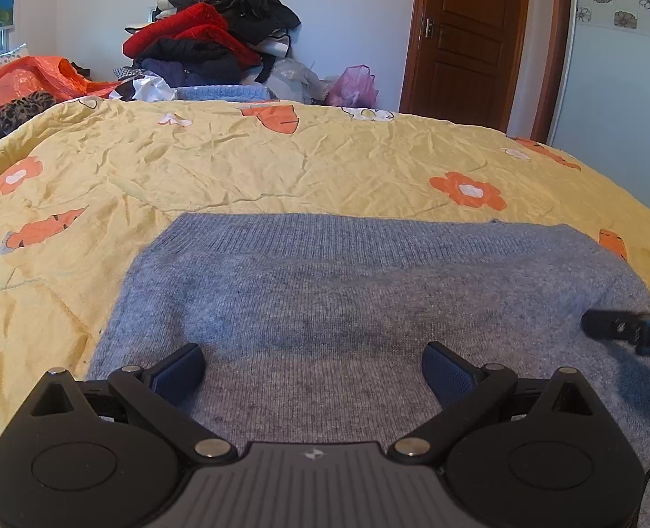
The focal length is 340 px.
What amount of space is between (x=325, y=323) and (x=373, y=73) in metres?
2.37

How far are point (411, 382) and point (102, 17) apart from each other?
9.420 ft

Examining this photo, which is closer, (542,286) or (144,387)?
(144,387)

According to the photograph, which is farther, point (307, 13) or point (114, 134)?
point (307, 13)

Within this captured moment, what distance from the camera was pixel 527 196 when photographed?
0.38 m

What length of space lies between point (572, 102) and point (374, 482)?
158.4cm

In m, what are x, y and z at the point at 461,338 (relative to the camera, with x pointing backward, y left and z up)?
(-0.155, -0.067, -0.037)

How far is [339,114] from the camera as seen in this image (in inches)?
22.20

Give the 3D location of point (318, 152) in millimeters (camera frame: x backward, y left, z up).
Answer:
(-403, 8, 137)

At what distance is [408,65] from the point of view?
2.03 meters

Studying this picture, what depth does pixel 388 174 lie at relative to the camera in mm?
374

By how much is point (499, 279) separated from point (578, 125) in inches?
53.74

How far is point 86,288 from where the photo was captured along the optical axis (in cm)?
17.3

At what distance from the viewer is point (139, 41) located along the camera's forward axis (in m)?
1.28

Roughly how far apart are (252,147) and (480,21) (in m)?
2.42

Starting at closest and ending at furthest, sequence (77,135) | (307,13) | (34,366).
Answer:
(34,366) < (77,135) < (307,13)

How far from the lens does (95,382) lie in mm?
81

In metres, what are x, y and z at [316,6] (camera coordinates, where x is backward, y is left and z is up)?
(-1.772, 0.041, 1.698)

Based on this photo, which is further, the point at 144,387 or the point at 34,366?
the point at 34,366

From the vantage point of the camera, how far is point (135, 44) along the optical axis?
1.30 m

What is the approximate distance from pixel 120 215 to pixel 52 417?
0.765 feet

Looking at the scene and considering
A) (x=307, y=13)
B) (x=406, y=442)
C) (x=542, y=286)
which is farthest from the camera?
(x=307, y=13)

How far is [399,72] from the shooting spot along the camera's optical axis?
81.86 inches
